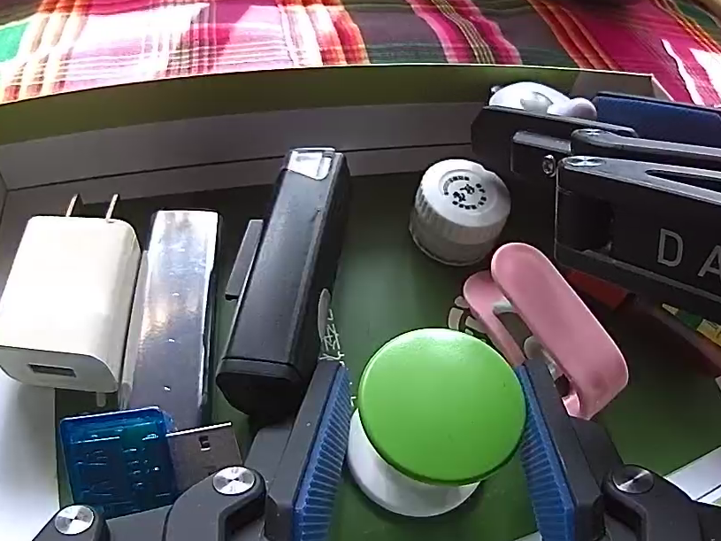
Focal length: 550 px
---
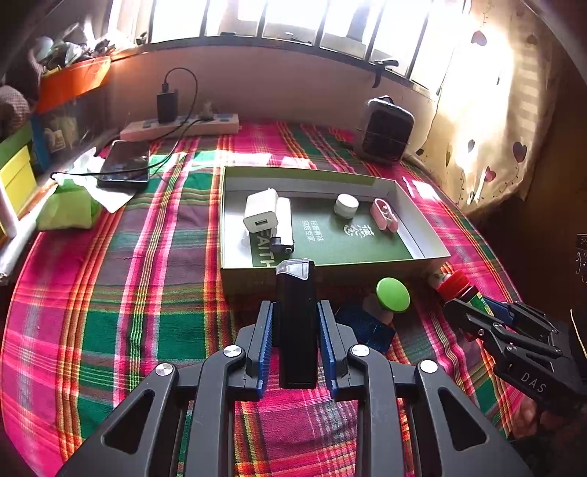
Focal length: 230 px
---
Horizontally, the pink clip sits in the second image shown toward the right.
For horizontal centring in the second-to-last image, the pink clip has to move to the left.
